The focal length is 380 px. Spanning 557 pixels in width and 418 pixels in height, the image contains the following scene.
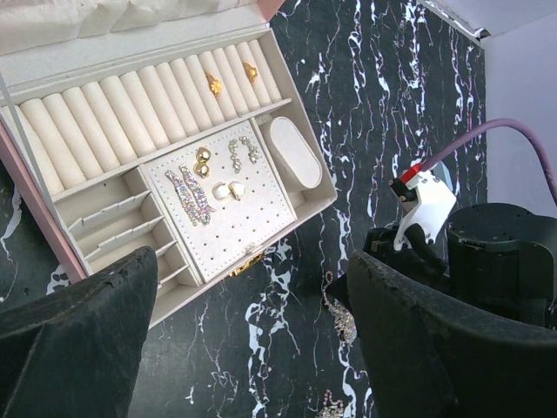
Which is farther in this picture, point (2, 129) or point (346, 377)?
point (346, 377)

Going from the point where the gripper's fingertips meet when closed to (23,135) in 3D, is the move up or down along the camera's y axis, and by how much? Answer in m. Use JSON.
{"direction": "up", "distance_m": 0.061}

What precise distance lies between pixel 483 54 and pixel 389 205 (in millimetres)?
458

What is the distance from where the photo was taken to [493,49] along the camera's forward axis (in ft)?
2.62

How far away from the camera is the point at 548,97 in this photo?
715 mm

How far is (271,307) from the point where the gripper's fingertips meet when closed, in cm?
27.4

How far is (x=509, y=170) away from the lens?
2.454 feet

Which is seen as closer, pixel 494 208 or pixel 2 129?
pixel 2 129

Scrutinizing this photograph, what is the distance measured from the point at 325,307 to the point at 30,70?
1.236 feet

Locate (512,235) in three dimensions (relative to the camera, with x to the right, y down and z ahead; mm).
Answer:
(155, 18, 257)

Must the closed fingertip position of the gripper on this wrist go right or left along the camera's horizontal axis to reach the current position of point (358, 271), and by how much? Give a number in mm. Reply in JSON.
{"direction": "right", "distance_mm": 39}

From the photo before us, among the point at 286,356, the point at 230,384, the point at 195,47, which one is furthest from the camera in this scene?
the point at 286,356

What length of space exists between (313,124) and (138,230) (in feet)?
0.92

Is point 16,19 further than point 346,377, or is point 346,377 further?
point 346,377

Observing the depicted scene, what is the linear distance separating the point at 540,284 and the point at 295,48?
35.4 centimetres

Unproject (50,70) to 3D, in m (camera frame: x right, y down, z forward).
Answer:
(-0.139, -0.085, 0.221)

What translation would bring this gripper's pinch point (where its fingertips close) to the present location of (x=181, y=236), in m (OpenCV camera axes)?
(-0.059, 0.001, 0.118)

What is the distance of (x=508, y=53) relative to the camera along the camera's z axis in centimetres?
77.8

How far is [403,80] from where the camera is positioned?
59.6 cm

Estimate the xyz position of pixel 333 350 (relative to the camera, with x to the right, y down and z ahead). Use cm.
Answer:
(6.7, 17.2, 46.1)

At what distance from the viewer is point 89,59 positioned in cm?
23.6

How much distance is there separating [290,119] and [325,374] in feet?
0.98

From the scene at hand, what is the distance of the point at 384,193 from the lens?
0.54 metres

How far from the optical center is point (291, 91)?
0.34 m

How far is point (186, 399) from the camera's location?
0.34 metres

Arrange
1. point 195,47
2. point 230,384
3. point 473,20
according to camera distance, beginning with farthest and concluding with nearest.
point 473,20 → point 230,384 → point 195,47

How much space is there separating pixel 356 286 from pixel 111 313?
83 millimetres
